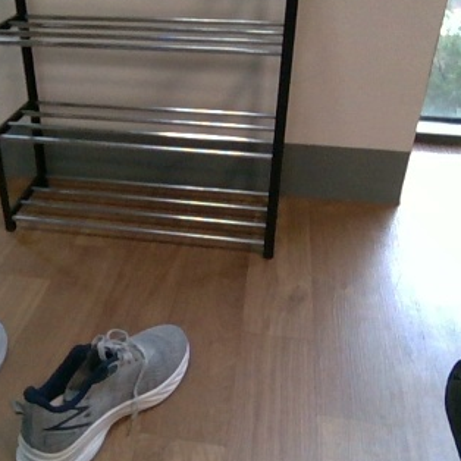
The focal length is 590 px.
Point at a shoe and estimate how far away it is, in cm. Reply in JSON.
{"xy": [113, 376], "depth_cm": 68.4}
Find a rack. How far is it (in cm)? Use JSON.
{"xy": [165, 210], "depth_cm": 115.3}
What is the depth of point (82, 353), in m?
0.68
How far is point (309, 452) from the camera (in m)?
0.68
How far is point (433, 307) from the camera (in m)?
0.89
